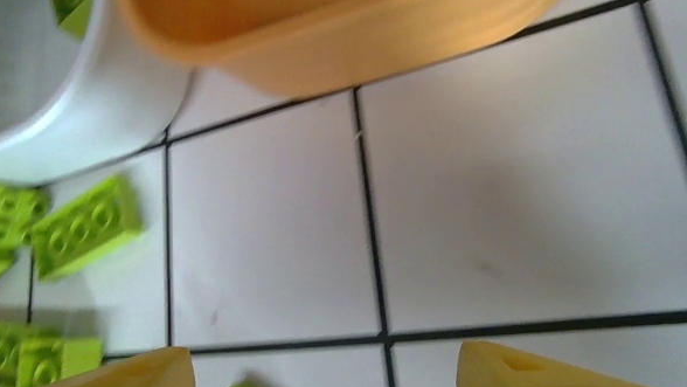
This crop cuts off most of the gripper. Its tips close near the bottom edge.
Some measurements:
fingertip approach offset of the orange tray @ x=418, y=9 ... 6.7 centimetres.
side shift to align with the green brick @ x=101, y=220 ... Left by 10.6 centimetres.
the orange tray lateral position vs fingertips ... Right by 2.7 centimetres.
the green brick @ x=101, y=220 depth ... 22.6 centimetres.
